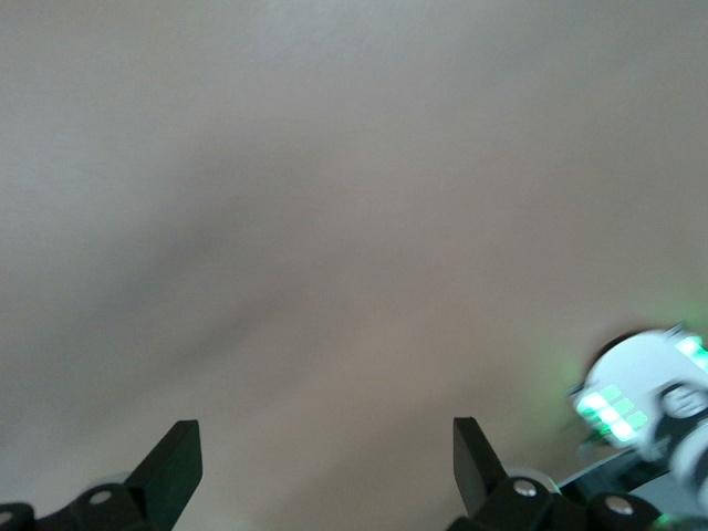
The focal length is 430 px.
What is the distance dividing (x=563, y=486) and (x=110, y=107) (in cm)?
88.4

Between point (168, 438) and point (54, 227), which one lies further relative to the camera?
point (54, 227)

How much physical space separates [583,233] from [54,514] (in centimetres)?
55.6

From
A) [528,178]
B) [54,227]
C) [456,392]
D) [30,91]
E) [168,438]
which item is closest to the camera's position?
[168,438]

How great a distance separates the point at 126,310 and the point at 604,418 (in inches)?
25.50

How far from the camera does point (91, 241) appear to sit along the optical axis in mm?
436

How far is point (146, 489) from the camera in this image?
11.3 cm

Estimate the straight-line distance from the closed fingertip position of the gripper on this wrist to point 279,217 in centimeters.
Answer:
32.1

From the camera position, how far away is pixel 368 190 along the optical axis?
458mm

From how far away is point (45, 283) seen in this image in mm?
448

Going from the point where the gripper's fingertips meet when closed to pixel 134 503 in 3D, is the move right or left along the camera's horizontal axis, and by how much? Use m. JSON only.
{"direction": "left", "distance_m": 0.045}

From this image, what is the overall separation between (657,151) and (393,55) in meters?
0.33

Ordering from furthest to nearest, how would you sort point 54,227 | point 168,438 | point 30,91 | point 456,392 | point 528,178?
point 456,392 → point 528,178 → point 54,227 → point 30,91 → point 168,438

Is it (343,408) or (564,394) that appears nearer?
(343,408)

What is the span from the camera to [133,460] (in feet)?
1.88

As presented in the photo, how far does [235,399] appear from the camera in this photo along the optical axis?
1.814 ft

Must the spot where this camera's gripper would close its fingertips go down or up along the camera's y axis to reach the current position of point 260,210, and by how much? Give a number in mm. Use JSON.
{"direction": "up", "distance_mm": 119}

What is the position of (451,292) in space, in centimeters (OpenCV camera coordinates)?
(11.8, 3.1, 53.1)

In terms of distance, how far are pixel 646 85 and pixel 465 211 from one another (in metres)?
0.23

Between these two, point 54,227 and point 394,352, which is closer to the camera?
point 54,227

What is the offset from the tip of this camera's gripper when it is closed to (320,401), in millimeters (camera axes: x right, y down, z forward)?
(-39, 121, 414)

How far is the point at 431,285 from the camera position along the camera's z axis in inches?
20.59

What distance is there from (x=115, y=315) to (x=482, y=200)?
0.43 meters

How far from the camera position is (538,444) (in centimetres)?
69.1

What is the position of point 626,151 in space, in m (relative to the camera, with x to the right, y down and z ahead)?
(0.307, -0.132, 0.482)

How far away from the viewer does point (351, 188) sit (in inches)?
17.85

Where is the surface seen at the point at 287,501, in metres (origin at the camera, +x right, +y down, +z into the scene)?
(-0.108, 0.363, 0.659)
